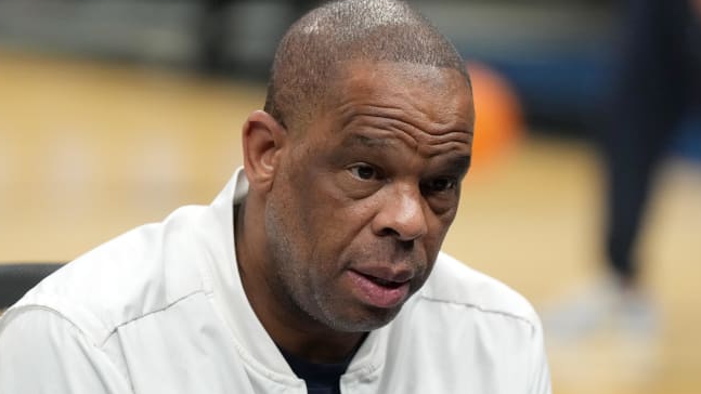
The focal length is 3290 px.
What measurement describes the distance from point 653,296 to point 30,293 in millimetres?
9519

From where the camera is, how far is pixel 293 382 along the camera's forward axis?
4918mm

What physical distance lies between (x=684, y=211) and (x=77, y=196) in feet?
11.2

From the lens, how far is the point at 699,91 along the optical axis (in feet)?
39.5

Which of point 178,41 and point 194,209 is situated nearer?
point 194,209

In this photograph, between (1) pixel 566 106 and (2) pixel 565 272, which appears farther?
(1) pixel 566 106

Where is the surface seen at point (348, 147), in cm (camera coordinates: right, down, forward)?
(0, -7, 475)

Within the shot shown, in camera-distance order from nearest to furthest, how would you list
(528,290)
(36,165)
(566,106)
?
1. (528,290)
2. (36,165)
3. (566,106)

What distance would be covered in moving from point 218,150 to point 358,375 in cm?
1561

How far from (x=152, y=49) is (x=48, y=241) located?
619 inches

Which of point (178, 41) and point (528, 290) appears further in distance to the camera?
point (178, 41)

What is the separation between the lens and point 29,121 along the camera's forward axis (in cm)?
2268

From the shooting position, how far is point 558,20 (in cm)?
2547

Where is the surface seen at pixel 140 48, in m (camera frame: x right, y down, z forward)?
(-1.97, -1.39, 30.82)

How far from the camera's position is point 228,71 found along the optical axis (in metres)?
28.2

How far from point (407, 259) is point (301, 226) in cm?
25

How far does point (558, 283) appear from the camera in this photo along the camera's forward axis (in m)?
14.3

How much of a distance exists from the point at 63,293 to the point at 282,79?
1.53ft

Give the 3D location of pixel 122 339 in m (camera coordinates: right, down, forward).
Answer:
(-0.33, 0.20, 4.71)

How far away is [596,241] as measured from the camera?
1428cm

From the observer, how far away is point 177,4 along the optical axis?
30430 mm

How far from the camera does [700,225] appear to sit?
57.8 ft

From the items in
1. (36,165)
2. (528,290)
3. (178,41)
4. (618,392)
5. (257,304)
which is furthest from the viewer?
(178,41)
